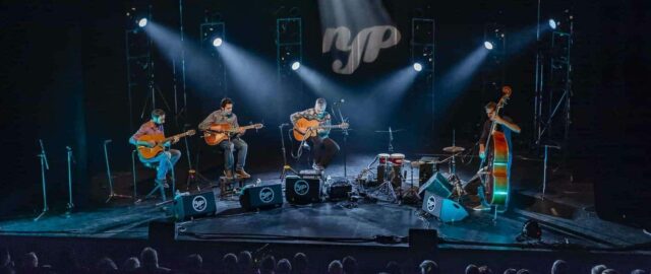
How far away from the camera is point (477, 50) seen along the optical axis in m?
13.6

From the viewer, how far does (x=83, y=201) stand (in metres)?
8.69

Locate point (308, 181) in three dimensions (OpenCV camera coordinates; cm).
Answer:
(-26, 70, 851)

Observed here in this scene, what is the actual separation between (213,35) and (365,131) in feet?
15.8

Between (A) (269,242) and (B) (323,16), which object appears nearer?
(A) (269,242)

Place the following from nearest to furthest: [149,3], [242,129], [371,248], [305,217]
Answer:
[371,248], [305,217], [242,129], [149,3]

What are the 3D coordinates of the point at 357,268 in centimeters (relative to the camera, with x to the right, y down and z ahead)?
(35, 145, 596)

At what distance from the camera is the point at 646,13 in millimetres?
6773

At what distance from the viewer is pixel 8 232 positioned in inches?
269

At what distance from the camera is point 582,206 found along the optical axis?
8211 mm

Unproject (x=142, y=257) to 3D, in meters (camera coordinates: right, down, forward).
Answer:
(-2.07, 1.37, 6.14)

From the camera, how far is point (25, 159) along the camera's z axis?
26.5 feet

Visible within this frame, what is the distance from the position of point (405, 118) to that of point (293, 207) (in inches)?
265

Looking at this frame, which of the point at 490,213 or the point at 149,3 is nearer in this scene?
the point at 490,213

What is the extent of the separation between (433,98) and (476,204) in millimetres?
5981

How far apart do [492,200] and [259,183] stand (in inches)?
147

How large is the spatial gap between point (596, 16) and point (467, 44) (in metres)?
6.64

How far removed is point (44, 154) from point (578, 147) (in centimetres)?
767

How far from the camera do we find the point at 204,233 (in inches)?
267

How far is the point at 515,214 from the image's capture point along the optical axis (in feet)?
25.7

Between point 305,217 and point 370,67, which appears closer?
point 305,217

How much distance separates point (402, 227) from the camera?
7.14 meters

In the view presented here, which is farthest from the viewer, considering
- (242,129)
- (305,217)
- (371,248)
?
(242,129)
